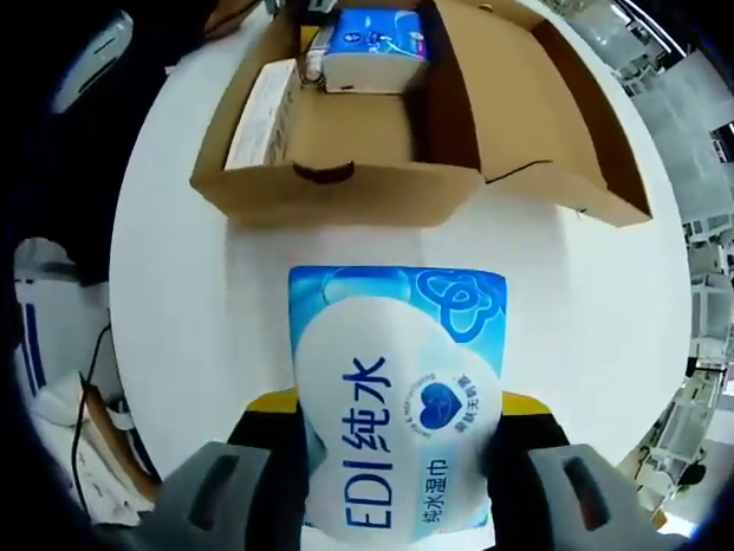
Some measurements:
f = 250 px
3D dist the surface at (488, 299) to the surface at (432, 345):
0.023 m
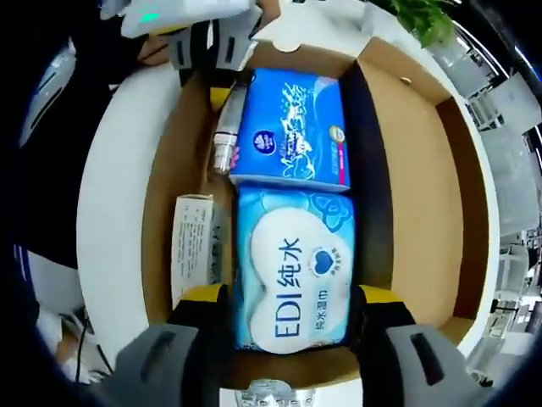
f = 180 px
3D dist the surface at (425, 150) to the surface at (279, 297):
0.182 m
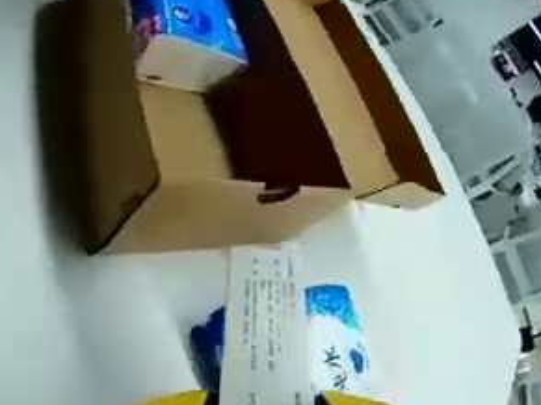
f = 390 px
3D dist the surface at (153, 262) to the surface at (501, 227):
2.829 m
